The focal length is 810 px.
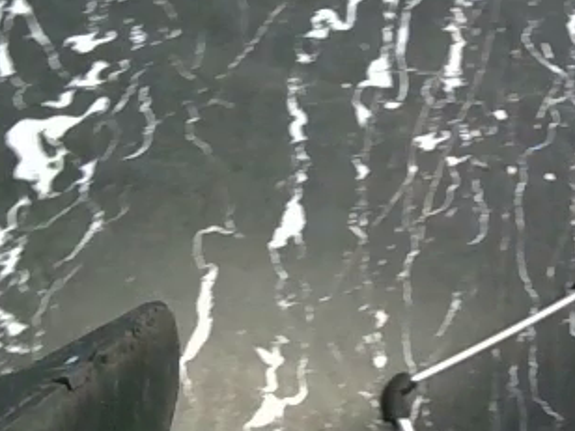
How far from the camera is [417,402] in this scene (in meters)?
0.412

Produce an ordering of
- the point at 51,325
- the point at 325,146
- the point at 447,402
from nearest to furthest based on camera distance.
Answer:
the point at 51,325 < the point at 447,402 < the point at 325,146

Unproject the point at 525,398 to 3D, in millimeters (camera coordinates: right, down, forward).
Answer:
(131, 101, 428)

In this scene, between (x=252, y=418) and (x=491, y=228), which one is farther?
(x=491, y=228)

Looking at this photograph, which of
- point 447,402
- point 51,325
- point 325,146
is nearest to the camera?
point 51,325

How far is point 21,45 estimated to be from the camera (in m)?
0.417

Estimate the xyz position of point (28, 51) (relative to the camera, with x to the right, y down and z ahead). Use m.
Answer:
(-0.123, -0.080, 0.418)

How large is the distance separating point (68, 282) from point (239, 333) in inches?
3.21

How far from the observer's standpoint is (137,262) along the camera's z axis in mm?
400

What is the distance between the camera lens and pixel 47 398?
102 millimetres

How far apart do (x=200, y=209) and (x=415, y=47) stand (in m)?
0.166

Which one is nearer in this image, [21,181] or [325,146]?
[21,181]

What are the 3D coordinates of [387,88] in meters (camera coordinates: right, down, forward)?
(0.059, -0.073, 0.465)

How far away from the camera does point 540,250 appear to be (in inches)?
18.06

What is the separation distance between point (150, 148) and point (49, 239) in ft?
0.216

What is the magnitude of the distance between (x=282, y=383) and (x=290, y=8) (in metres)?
0.210

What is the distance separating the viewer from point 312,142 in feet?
1.450

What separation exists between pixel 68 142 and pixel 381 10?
196mm

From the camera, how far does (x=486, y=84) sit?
485 mm

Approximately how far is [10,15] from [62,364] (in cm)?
34.2

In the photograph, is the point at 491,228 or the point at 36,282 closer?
the point at 36,282

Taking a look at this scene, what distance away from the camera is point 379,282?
42.7 cm

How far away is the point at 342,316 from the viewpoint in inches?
16.38
